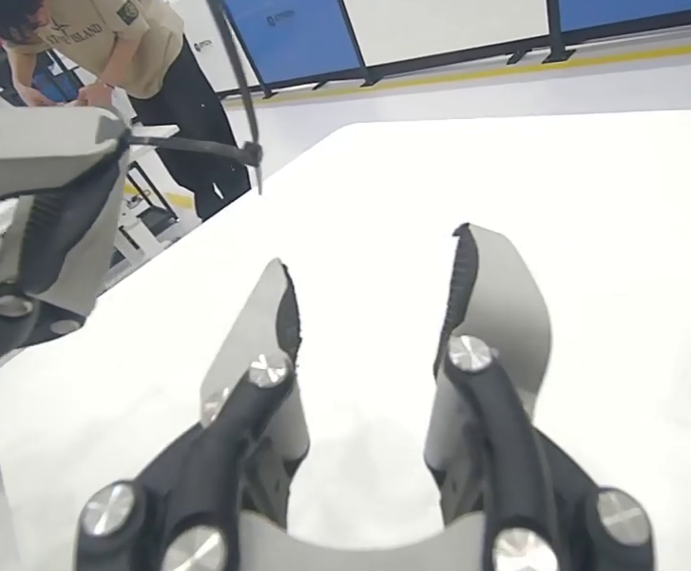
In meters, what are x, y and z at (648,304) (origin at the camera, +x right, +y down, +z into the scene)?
(0.181, 0.011, 0.239)

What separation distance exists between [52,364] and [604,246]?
1.695 feet

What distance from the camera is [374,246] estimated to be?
15.54 inches

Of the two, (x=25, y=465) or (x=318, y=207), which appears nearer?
(x=25, y=465)

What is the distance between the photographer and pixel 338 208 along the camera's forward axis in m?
0.48

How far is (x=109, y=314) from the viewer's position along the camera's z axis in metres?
0.49

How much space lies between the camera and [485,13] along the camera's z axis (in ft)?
7.28

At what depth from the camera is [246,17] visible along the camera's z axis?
324.5cm

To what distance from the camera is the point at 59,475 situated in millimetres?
327

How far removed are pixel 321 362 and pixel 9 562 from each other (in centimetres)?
145.2

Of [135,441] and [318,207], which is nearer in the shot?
[135,441]

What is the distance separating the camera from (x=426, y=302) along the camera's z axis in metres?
0.32

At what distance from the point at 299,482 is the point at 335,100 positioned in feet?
9.80

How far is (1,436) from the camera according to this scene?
1.277 ft

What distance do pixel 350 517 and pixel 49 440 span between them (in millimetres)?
279

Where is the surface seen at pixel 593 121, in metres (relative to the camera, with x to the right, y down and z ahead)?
(0.254, -0.165, 0.408)

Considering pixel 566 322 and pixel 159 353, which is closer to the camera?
pixel 566 322

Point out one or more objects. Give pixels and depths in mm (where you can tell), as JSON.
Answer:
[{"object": "black zip tie", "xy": [192, 146]}, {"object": "white worktop", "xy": [617, 172], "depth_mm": 336}]
